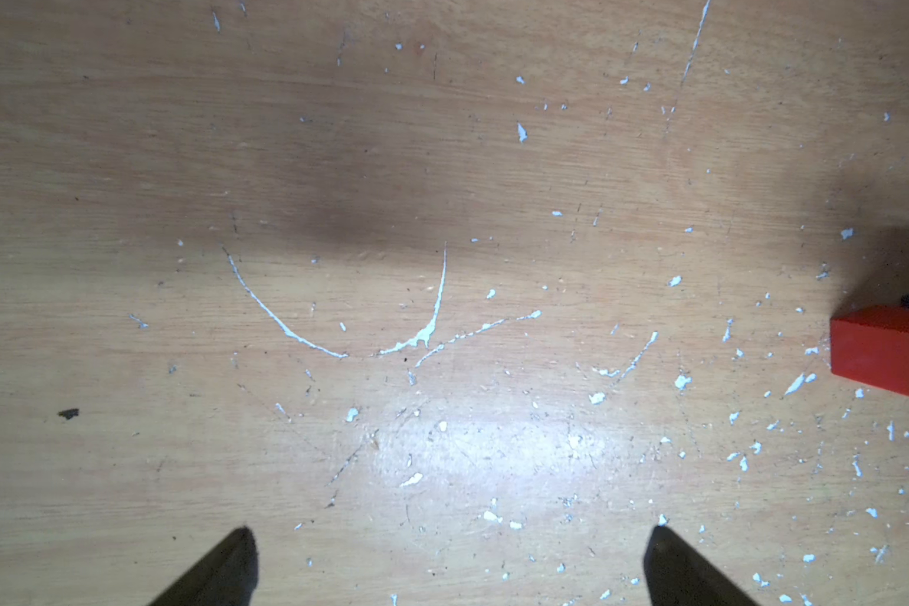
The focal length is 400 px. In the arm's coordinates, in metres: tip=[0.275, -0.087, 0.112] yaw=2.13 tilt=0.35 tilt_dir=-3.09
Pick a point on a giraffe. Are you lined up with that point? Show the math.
Giraffe: at (904, 356)
Going straight down, the gripper lands at: (398, 389)
Offset right in the image ≈ 0.255 m
Offset up in the image ≈ 0.012 m
Image right, in the arm's axes = (cos(yaw), sin(yaw)) = (cos(2.13), sin(2.13)) = (-0.531, 0.848)
Image up, in the arm's axes = (-sin(yaw), cos(yaw)) = (-0.848, -0.531)
Move = offset right × image right + offset up × image up = 0.255 × (-0.531, 0.848) + 0.012 × (-0.848, -0.531) = (-0.146, 0.210) m
New position = tip + move = (0.275, -0.087) + (-0.146, 0.210) = (0.129, 0.123) m
Distance to move = √((-0.146)² + 0.210²) = 0.256 m
Lined up (within 0.02 m)? 0.256 ≥ 0.02, so no
